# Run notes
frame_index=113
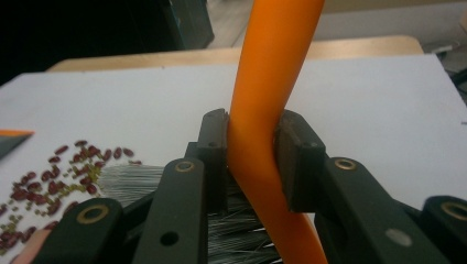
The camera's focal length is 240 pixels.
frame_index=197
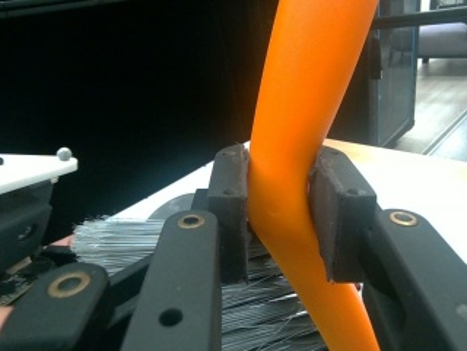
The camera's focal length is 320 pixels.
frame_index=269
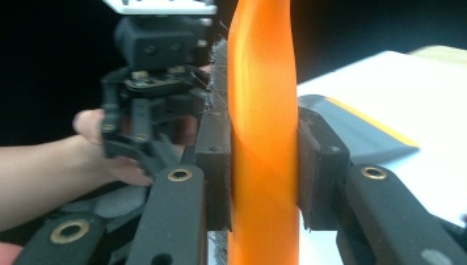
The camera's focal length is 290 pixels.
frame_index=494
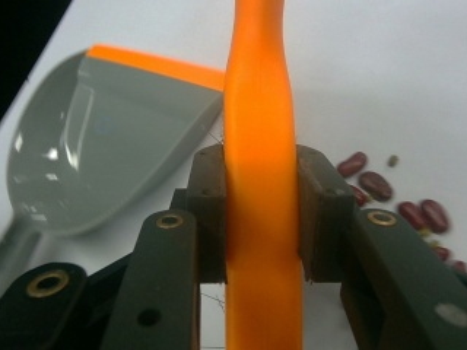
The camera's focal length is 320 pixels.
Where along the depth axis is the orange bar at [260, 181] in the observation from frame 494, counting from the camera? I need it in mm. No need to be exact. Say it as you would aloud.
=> Seventy-eight millimetres
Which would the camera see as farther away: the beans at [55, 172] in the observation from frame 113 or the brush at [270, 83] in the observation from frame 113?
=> The beans
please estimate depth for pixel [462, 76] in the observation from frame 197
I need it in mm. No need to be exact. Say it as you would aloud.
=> Two thousand eight hundred seventy-seven millimetres
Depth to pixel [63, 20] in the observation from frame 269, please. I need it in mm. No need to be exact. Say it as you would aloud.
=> Seven hundred sixty-five millimetres
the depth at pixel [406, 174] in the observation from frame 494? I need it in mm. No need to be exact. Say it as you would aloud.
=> One hundred forty-six millimetres
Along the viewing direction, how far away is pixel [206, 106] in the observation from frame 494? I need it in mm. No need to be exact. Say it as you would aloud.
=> One hundred ninety-three millimetres
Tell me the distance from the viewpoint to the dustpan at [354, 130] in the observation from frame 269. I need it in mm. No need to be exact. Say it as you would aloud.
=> Three hundred sixty-seven millimetres
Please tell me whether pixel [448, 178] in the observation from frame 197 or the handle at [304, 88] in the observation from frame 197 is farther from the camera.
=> Pixel [448, 178] in the observation from frame 197
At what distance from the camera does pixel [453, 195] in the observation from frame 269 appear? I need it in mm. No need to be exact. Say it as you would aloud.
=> Two hundred fifty-five millimetres
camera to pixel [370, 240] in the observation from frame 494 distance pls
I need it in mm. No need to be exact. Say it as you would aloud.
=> Sixty-five millimetres
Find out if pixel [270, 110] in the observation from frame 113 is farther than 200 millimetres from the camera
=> No
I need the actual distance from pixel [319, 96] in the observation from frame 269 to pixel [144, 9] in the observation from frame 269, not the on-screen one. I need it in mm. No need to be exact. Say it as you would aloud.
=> Three hundred twenty-eight millimetres
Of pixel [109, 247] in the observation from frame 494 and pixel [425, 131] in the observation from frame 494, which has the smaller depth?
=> Pixel [425, 131] in the observation from frame 494
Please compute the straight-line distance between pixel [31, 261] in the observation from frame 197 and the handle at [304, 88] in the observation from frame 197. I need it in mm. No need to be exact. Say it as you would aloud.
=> One hundred fifty-four millimetres
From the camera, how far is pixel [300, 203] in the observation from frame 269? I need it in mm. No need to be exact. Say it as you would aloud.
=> Eighty-seven millimetres
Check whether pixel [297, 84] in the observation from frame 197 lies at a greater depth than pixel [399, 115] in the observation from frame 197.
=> No
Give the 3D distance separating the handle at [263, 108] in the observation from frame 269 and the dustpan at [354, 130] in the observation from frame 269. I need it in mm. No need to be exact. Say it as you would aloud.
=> Three hundred twenty-five millimetres
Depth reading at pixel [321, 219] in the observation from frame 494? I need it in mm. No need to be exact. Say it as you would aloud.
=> Seventy-two millimetres
